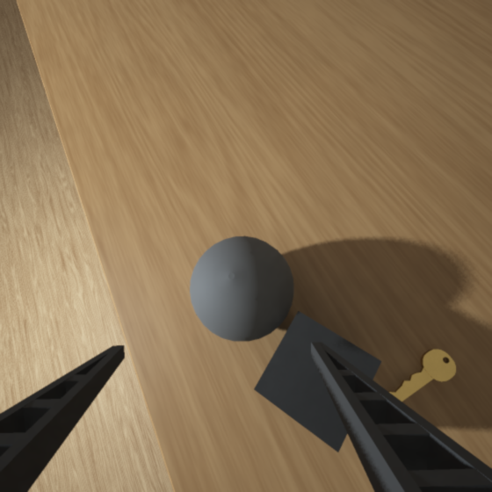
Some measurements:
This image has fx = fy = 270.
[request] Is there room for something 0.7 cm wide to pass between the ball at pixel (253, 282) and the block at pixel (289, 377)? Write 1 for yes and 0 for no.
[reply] 0
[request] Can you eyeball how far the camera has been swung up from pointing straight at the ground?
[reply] 21°
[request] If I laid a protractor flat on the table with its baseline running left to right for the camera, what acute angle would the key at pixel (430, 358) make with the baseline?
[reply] 32°
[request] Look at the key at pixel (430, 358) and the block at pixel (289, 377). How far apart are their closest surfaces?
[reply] 2.5 cm
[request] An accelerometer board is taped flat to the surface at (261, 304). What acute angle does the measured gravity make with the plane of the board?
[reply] 52°
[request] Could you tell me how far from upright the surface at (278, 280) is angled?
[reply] 41°
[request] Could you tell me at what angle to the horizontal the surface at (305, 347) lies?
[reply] 0°
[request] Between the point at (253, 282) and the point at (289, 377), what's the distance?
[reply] 5.7 cm
